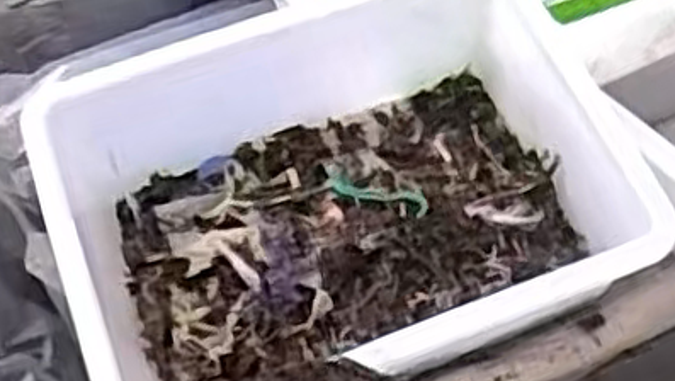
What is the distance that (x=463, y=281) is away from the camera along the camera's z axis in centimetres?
70.0

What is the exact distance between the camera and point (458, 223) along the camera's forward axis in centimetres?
72.0

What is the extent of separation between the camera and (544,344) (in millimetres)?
688

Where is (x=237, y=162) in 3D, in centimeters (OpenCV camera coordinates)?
(-7.2, -2.0, 76.9)

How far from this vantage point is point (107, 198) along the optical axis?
77.2cm

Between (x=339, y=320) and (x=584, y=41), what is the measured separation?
0.975 ft

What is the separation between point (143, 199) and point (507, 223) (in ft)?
0.84

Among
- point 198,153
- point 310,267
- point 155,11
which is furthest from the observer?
point 155,11

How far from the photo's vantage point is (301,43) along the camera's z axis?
730 millimetres

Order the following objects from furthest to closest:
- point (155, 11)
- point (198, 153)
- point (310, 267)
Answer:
point (155, 11) > point (198, 153) > point (310, 267)

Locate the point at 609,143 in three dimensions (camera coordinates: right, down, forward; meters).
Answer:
(0.191, -0.033, 0.719)

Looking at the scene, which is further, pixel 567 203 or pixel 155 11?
pixel 155 11

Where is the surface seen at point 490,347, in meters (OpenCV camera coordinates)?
(0.103, 0.106, 0.694)

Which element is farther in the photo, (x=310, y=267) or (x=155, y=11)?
(x=155, y=11)

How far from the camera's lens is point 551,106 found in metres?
0.75

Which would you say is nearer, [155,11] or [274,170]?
[274,170]

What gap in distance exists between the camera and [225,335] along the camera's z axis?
0.68m

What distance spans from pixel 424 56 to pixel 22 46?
41.1 centimetres

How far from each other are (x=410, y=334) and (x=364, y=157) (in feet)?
0.69

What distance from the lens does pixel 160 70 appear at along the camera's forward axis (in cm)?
71.4

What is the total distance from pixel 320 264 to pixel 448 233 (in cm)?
9.1

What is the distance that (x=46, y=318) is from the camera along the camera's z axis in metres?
1.25

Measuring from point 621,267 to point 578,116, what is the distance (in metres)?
0.16
